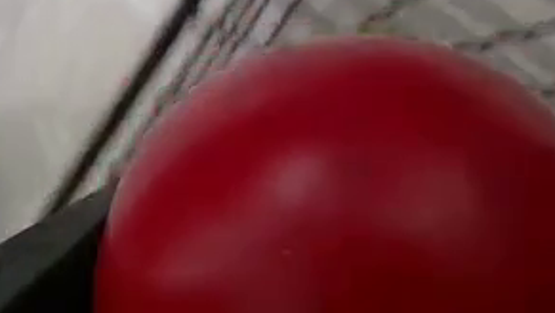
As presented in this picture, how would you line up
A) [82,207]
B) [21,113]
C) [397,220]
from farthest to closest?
[21,113], [82,207], [397,220]

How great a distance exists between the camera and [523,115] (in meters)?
0.074

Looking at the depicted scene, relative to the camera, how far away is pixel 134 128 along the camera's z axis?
27.3cm

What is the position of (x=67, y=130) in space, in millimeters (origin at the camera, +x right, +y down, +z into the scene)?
(-92, -12, 272)

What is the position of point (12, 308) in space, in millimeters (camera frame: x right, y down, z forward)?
(-28, 16, 67)

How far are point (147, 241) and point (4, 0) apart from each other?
8.85 inches

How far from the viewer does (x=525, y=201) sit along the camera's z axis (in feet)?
0.221

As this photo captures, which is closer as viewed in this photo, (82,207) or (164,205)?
(164,205)

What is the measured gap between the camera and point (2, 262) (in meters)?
0.075

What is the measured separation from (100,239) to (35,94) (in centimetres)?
20.3

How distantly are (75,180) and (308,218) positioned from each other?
9.10 inches

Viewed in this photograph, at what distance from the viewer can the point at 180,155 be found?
73 mm

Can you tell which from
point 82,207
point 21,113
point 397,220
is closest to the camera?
point 397,220

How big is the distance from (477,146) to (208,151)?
0.099 feet

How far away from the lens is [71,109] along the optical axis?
0.885 feet

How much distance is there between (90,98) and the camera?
0.269 meters

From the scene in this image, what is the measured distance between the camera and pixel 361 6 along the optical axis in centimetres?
26.9

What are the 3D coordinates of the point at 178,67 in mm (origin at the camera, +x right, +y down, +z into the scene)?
(-43, -39, 269)

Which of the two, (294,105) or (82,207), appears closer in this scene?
(294,105)

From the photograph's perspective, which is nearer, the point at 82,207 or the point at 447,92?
the point at 447,92

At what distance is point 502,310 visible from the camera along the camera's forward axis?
0.213 feet

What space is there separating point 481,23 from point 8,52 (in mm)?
209

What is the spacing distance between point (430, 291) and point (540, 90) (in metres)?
0.250
